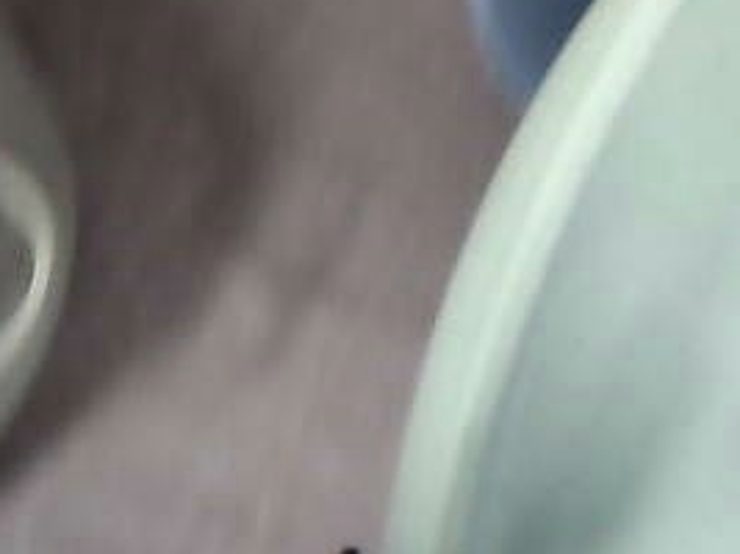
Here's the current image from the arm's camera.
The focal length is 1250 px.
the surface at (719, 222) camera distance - 14.4 centimetres
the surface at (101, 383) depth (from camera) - 43.1 centimetres
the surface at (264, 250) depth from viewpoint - 44.8 centimetres
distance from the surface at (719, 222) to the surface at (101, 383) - 31.9 centimetres
